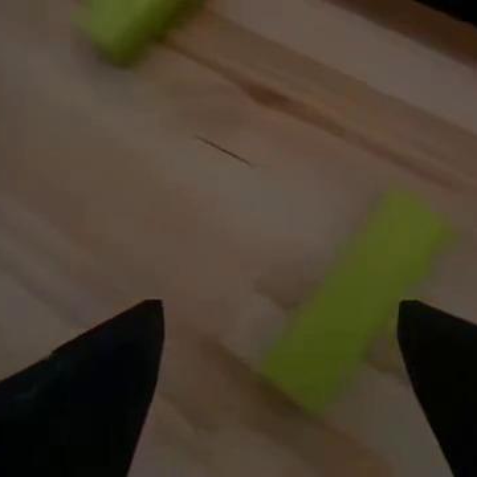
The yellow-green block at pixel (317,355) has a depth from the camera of 5.3 inches.
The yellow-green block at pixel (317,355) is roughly 1.0 inches across.
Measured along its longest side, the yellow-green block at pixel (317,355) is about 2.9 inches.
